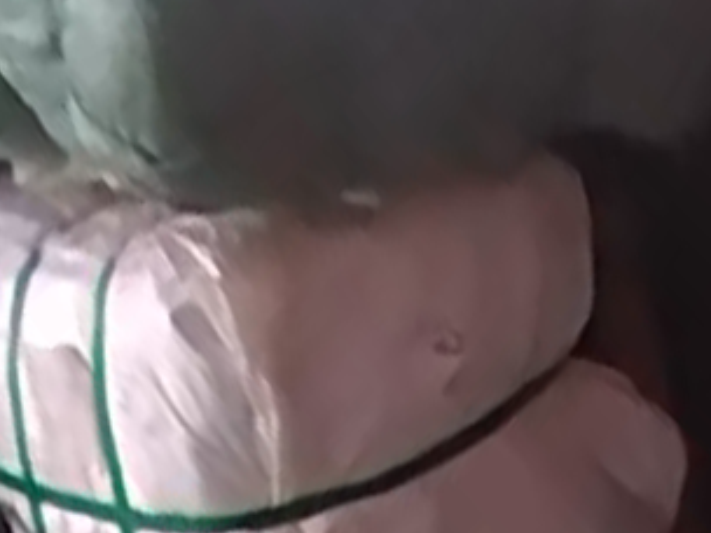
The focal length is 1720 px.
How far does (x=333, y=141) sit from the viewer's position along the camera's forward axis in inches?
52.11

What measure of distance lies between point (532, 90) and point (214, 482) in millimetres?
405

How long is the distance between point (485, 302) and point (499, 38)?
0.22m

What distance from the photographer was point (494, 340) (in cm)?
144.9

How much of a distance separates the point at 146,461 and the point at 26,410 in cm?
17.8

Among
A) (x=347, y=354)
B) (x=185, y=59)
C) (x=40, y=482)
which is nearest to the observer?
(x=185, y=59)

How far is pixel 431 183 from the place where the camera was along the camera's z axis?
54.25 inches

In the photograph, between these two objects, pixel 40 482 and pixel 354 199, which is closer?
pixel 354 199

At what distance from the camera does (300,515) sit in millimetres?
1388

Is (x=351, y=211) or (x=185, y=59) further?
(x=351, y=211)

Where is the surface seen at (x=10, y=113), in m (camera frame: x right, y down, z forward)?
(-0.300, -0.133, 1.492)

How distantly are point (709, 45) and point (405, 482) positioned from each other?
1.550 feet

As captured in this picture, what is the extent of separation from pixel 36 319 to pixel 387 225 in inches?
13.18

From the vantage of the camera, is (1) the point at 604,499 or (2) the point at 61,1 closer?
(2) the point at 61,1

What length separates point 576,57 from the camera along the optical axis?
55.57 inches

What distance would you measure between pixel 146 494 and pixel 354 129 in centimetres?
35.3

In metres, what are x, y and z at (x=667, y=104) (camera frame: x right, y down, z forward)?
(0.273, -0.142, 1.496)

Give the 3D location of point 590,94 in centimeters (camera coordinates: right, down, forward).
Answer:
(19.7, -14.4, 143.4)

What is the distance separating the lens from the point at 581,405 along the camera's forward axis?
5.073 feet

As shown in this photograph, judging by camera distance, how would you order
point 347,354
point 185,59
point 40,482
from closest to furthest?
point 185,59 → point 347,354 → point 40,482

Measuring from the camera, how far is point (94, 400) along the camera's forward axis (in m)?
1.47

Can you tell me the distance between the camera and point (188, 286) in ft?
4.35

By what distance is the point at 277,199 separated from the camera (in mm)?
1320
